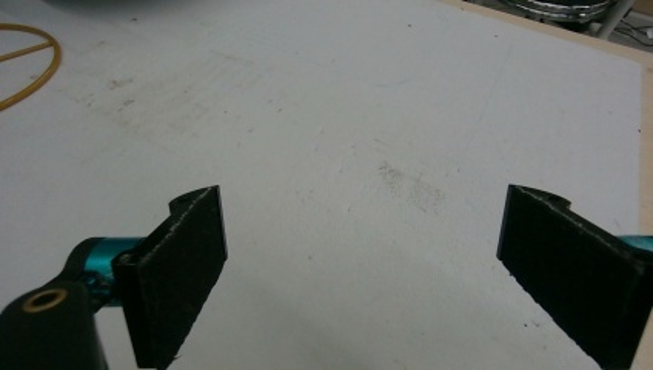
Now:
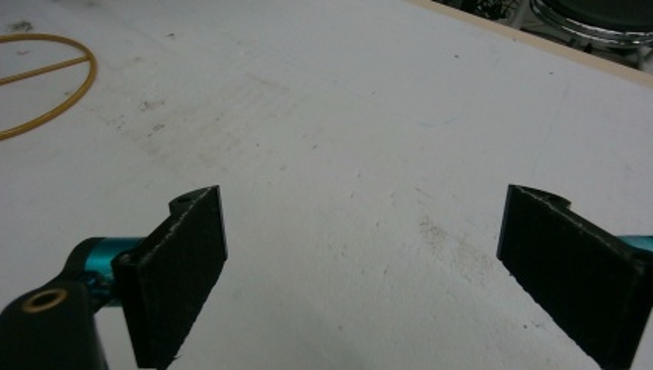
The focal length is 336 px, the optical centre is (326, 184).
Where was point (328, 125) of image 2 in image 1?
[292, 91]
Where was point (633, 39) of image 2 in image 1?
[579, 12]
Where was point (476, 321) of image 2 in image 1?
[431, 243]
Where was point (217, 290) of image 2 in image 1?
hidden
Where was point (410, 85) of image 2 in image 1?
[367, 52]
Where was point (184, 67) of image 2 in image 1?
[149, 47]
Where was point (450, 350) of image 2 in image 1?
[408, 267]
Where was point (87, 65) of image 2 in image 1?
[51, 50]
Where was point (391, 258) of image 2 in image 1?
[354, 198]
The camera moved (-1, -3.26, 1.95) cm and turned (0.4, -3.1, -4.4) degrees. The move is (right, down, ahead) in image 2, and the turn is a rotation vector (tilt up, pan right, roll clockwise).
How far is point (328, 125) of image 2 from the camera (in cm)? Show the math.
Same point in image 1: (292, 91)
Lens distortion: small
Without the rotation = (292, 91) rotated by (-0.4, 3.1, 4.4) degrees = (317, 92)
Disparity in y = 92 - 125 = -33 px
Pixels from centre = 92 - 184 = -92 px
Depth = (focal length · move down - pixels from centre · move ahead) / disparity = (336 · (-3.26) - (-92) · 1.95) / (-33) = (-1095.36 - (-179.4)) / (-33) = -915.96 / (-33) = 27.8 cm
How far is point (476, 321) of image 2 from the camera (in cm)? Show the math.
Same point in image 1: (431, 243)
Lens distortion: small
Without the rotation = (431, 243) rotated by (-0.4, 3.1, 4.4) degrees = (446, 255)
Disparity in y = 255 - 321 = -66 px
Pixels from centre = 255 - 184 = 71 px
Depth = (focal length · move down - pixels from centre · move ahead) / disparity = (336 · (-3.26) - 71 · 1.95) / (-66) = (-1095.36 - 138.45) / (-66) = -1233.81 / (-66) = 18.7 cm
